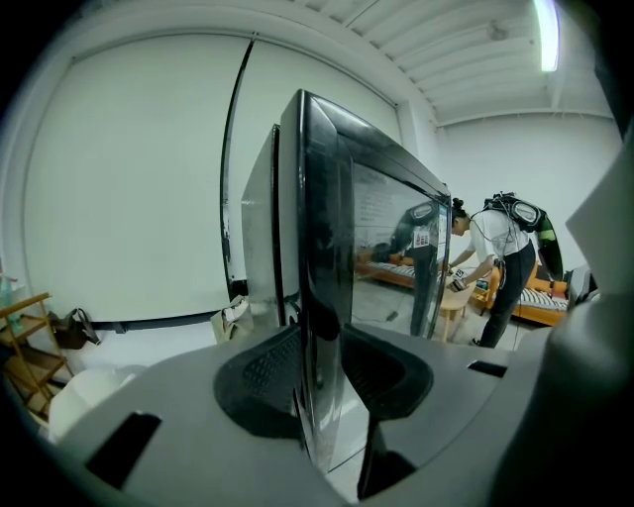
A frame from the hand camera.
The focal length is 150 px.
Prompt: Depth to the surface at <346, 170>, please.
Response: Roughly 9.6 cm from the viewpoint.

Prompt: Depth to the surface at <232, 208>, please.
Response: Roughly 75.2 cm from the viewpoint.

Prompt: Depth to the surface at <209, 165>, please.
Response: Roughly 62.3 cm from the viewpoint.

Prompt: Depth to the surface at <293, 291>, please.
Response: Roughly 9.6 cm from the viewpoint.

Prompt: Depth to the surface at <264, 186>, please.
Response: Roughly 12.2 cm from the viewpoint.

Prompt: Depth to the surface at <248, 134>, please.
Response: Roughly 71.2 cm from the viewpoint.

